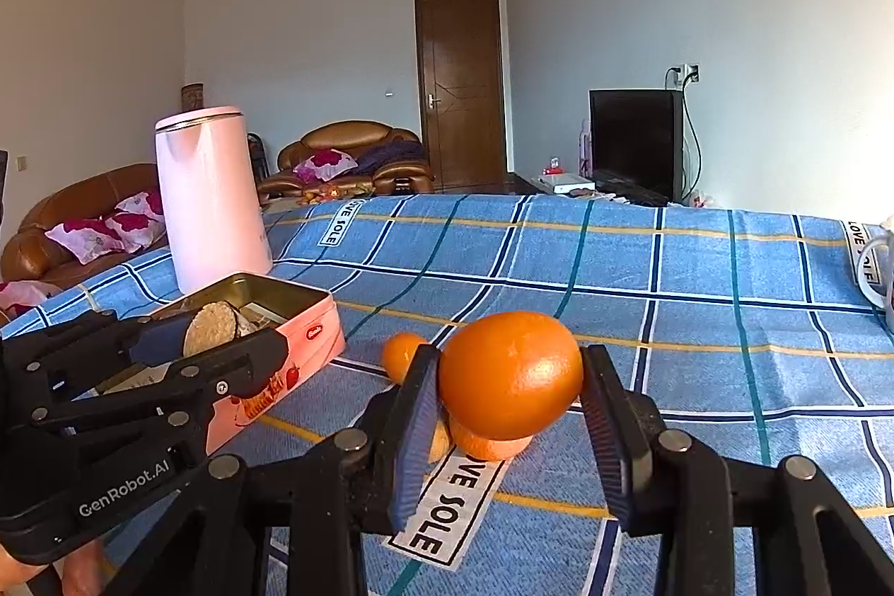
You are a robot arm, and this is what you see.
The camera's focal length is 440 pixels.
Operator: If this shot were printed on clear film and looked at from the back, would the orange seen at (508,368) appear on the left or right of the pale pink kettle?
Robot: left
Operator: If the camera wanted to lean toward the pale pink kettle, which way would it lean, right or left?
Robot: left
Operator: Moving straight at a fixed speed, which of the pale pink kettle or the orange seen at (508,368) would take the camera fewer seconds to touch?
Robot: the orange
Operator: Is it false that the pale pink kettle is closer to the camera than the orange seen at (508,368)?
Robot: yes
